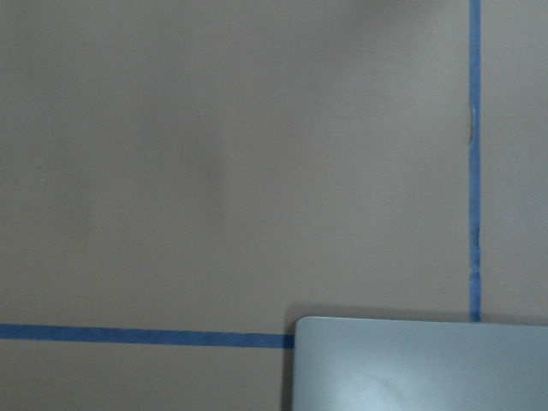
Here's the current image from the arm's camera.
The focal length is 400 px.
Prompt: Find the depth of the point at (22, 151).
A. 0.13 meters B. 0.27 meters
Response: B

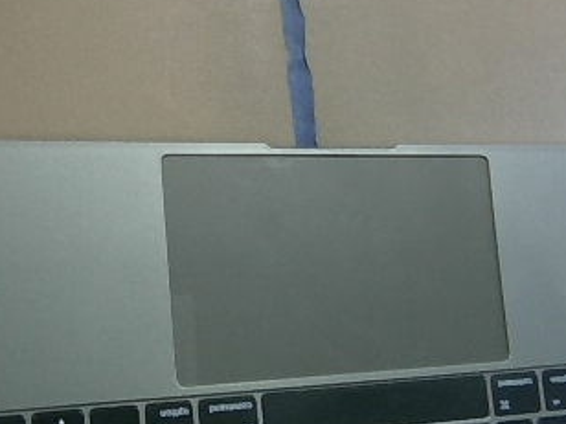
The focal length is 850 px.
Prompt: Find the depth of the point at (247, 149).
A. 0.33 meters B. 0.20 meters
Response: A

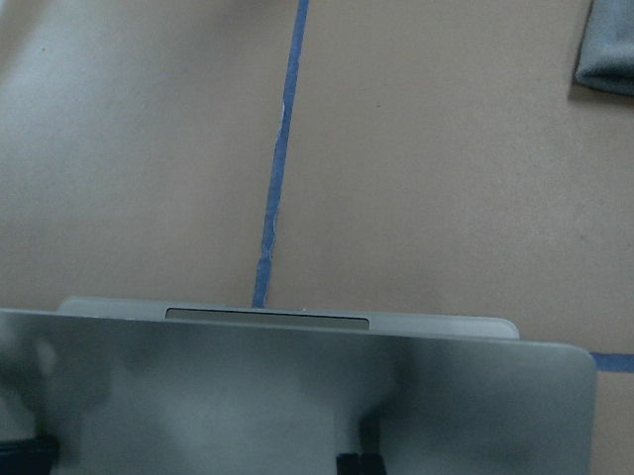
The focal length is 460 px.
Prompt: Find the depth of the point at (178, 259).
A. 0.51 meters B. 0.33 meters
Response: B

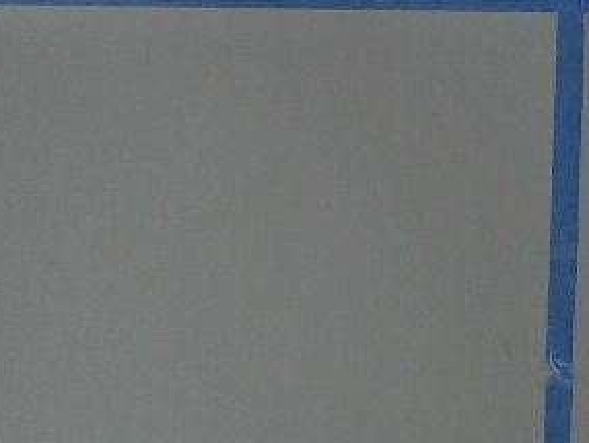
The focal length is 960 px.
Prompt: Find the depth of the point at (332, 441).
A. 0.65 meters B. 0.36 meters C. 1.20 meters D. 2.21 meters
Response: B

